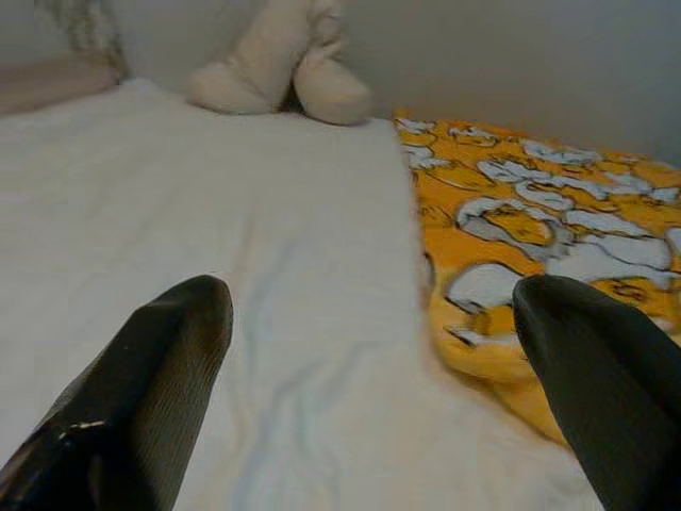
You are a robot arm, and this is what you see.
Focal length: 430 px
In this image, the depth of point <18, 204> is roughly 532 mm.
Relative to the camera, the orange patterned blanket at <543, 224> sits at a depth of 664 mm.
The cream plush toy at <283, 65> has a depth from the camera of 1050 mm.
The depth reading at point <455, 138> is 1035 mm.
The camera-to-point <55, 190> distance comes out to 583 mm.
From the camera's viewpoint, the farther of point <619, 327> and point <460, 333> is point <460, 333>.
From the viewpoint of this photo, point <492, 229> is 620 mm away.
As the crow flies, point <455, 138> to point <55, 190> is 822 mm.
